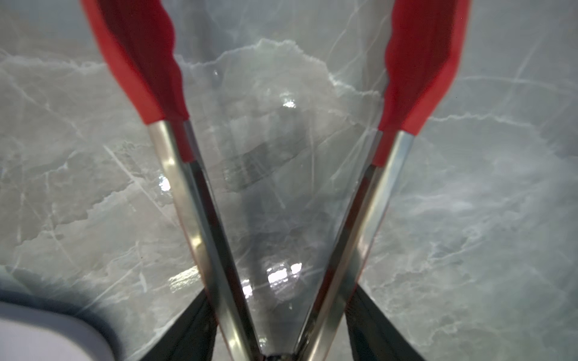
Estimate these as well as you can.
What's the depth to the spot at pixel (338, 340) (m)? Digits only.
0.117
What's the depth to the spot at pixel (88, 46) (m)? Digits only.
0.092
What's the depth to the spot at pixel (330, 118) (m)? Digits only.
0.094
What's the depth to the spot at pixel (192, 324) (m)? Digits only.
0.068
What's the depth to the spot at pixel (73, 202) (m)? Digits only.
0.106
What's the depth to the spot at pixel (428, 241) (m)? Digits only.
0.104
